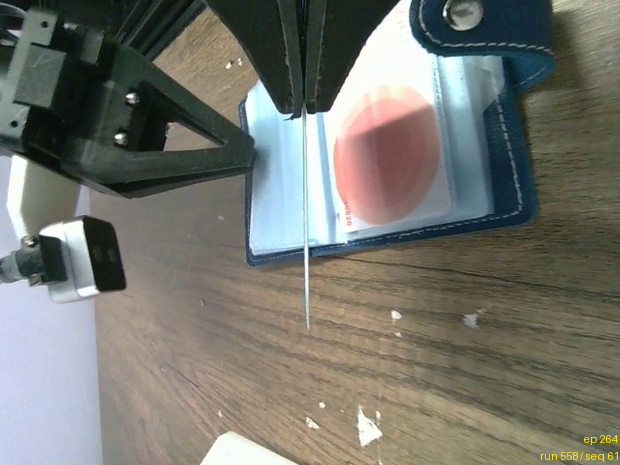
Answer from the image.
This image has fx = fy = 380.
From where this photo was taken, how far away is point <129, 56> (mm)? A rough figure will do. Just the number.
183
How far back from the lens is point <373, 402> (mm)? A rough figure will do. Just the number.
170
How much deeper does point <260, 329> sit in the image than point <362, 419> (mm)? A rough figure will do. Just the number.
65
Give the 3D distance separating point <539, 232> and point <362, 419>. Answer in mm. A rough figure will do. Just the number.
116
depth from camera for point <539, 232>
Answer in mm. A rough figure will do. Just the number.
115
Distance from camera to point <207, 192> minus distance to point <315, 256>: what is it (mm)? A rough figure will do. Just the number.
99
